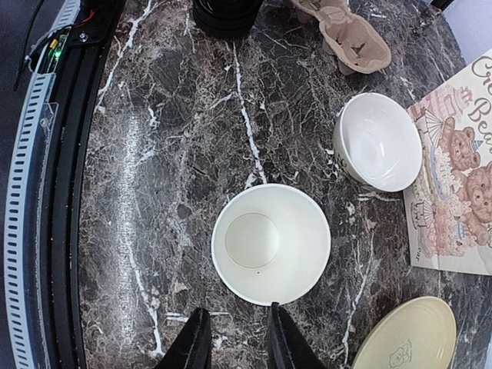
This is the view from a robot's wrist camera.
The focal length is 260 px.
[INFO] required lateral move for the white bowl located at (379, 142): right
[INFO] end effector advance needed to reach the white bowl located at (379, 142): 9.4 inches
[INFO] gripper-frame up/down to the white bowl located at (379, 142): up 0.2 inches
